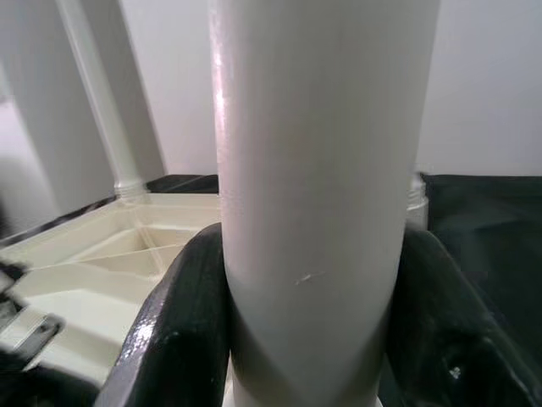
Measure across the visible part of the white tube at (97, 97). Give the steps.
Actual size ≈ 4.2 cm
Edges: (89, 101), (112, 93)
Size in pixels = √((112 − 89)² + (101 − 93)²) = 24 px
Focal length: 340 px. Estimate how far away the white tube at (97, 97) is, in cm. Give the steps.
Depth = focal length × actual size / size in pixels = 340 × 4.2 / 24 = 59.5 cm
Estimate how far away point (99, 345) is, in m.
0.269
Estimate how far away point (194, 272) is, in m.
0.064
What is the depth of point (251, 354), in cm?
6.6
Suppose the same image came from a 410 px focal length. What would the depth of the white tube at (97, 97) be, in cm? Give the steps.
Depth = focal length × actual size / size in pixels = 410 × 4.2 / 24 = 71.8 cm
